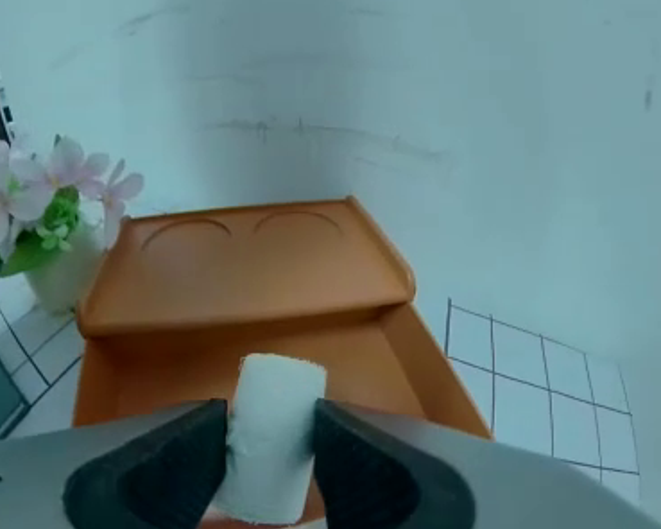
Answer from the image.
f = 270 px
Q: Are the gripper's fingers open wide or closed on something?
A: The gripper is closed on a white object.
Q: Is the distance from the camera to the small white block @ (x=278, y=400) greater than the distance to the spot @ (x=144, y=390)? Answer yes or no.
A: No
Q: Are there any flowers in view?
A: Yes, there are pale pink flowers on the left.
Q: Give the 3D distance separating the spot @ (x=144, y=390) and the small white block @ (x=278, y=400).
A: 14.1 centimetres
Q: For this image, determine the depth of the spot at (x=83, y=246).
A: 19.8 centimetres
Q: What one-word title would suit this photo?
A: Grasping
